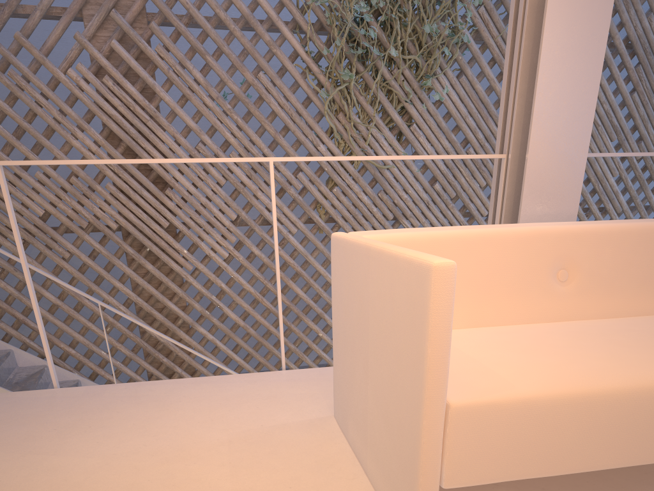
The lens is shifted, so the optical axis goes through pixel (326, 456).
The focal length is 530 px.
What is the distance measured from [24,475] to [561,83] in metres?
1.33

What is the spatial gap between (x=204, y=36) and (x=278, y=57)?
31 cm

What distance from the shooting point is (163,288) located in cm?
257

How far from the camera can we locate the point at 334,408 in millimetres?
1060

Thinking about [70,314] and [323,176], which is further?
[323,176]

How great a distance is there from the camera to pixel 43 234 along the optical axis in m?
2.28

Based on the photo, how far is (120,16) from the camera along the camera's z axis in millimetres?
2059

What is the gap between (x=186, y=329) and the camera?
107 inches

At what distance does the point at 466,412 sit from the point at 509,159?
0.99m

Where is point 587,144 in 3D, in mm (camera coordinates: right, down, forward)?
(592, -709, 1193)

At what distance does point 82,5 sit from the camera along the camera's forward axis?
2066mm

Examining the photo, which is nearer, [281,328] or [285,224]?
[281,328]

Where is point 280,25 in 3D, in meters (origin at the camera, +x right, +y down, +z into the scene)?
(-0.20, -1.82, 2.22)

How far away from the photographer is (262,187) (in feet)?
8.06

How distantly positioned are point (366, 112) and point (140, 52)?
3.30 feet

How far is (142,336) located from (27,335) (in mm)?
1812

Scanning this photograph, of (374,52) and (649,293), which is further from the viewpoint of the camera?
(374,52)

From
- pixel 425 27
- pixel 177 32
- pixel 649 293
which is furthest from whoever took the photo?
pixel 425 27

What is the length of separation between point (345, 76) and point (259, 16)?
1600mm

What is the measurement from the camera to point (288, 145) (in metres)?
2.42

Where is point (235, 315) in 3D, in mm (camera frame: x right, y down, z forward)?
(-466, -718, 2669)

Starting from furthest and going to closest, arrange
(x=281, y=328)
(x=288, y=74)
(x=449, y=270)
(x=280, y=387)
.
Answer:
(x=288, y=74) > (x=281, y=328) > (x=280, y=387) > (x=449, y=270)

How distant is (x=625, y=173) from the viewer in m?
2.98
